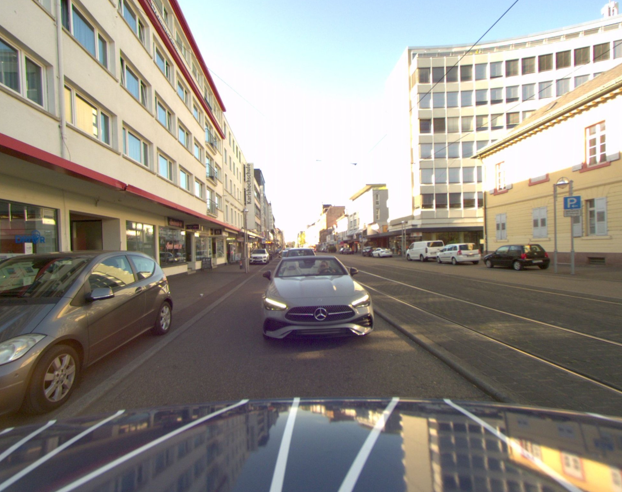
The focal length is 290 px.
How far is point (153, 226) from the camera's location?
44.8 ft

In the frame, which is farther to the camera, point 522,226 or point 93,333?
point 522,226

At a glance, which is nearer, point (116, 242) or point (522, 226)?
point (116, 242)

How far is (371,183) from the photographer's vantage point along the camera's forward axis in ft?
206

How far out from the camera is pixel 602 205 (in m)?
16.3

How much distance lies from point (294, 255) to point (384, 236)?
124 feet

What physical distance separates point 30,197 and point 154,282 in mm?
4949

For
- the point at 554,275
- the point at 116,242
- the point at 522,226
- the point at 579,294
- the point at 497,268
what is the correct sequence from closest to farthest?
the point at 579,294
the point at 116,242
the point at 554,275
the point at 497,268
the point at 522,226

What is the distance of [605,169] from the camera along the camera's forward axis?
16.1 m

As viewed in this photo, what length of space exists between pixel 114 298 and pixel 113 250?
8.36 metres

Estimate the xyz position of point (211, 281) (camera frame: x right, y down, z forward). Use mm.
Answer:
(-5365, 1878, 15357)

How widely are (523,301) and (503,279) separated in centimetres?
679

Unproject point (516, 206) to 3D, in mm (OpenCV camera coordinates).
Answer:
(14919, -2886, 22153)

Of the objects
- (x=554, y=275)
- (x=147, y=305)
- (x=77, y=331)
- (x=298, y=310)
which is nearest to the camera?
(x=77, y=331)

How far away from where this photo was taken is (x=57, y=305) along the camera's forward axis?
304 cm

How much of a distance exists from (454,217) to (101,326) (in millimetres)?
40657

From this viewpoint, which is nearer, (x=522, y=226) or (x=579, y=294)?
(x=579, y=294)

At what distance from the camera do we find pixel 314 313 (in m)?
4.25

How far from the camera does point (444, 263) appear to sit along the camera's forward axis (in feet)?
82.9

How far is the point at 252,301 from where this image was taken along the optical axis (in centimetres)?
950

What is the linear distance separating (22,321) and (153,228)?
12.1 m

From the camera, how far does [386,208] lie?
58.4 meters

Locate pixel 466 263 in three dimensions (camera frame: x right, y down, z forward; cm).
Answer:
(1238, 144, 2398)
